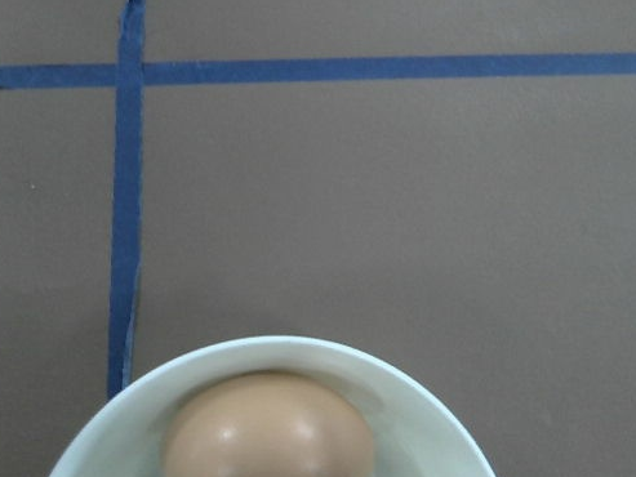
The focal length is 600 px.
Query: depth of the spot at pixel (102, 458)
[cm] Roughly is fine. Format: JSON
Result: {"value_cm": 17}
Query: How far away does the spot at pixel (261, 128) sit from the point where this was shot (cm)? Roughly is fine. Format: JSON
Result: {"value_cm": 23}
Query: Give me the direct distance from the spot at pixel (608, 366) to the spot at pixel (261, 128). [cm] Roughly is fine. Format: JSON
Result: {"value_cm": 15}
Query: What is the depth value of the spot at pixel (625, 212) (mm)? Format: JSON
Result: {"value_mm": 230}
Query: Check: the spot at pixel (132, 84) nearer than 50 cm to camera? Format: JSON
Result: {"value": true}
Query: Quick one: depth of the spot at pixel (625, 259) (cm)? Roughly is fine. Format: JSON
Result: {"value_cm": 22}
